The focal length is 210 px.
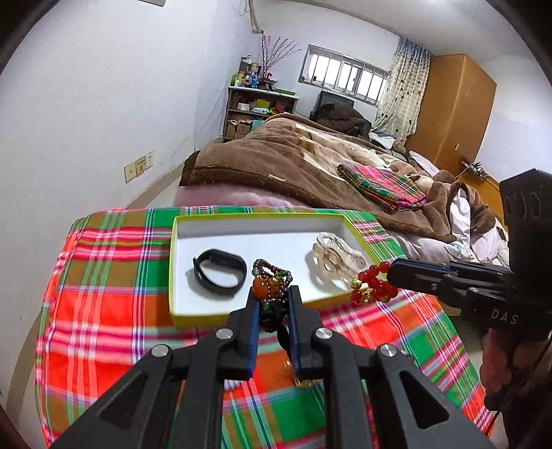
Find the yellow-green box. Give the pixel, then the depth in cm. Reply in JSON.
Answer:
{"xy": [207, 316], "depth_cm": 17.7}

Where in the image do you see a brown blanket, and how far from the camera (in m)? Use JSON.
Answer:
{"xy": [293, 155], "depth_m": 0.617}

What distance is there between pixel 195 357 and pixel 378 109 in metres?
2.813

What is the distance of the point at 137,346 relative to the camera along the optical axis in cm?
15.6

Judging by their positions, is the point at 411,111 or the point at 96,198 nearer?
the point at 96,198

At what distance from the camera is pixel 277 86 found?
2.025m

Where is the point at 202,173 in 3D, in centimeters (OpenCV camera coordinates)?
(-15.4, -14.1, 43.5)

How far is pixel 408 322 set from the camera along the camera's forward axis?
0.241m

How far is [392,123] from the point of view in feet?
6.631

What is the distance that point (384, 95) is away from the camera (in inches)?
72.30

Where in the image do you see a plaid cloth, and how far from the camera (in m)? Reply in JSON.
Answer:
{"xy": [104, 276], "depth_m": 0.200}

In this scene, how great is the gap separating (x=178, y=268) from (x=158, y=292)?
0.041m

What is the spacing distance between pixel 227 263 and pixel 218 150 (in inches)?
13.48

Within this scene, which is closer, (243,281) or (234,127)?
(243,281)

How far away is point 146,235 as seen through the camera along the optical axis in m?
0.270

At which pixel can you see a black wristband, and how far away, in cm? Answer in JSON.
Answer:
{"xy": [219, 273], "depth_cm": 25.2}

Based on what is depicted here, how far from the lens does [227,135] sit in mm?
2082

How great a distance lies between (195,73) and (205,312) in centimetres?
159.1

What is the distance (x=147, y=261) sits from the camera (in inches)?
9.45

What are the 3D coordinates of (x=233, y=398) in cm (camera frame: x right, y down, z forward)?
(-3.5, 14.3, 14.7)

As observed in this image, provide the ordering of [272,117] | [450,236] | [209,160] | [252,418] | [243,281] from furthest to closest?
[272,117] > [450,236] > [209,160] > [243,281] > [252,418]
